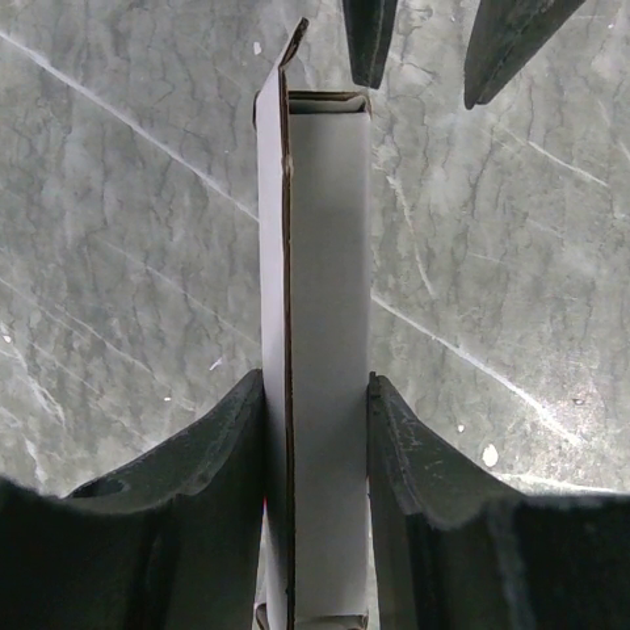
fingertips → the paper box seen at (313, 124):
6.5 centimeters
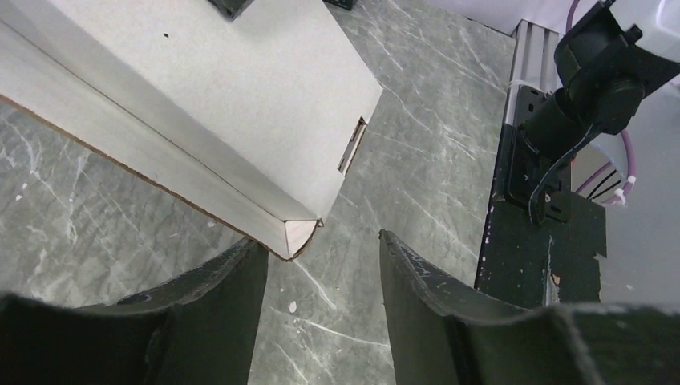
fingertips → the box seen at (244, 111):
6.2 centimeters
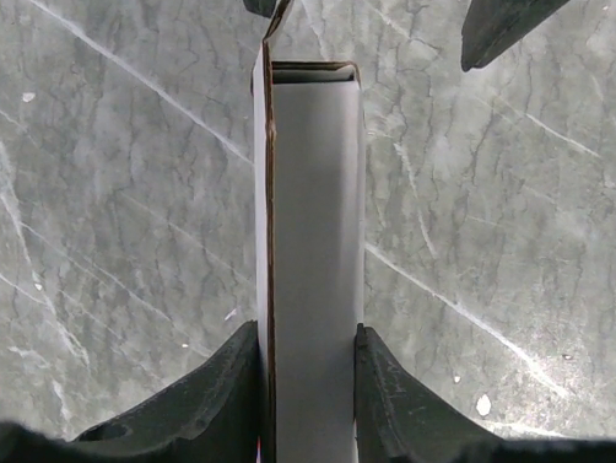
fingertips → the paper box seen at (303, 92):
6.5 centimeters
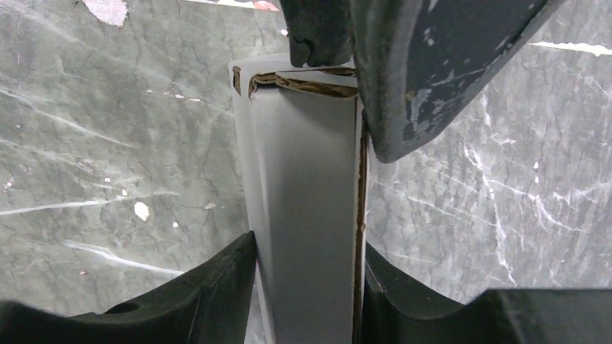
fingertips → the box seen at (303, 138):
6.7 centimeters
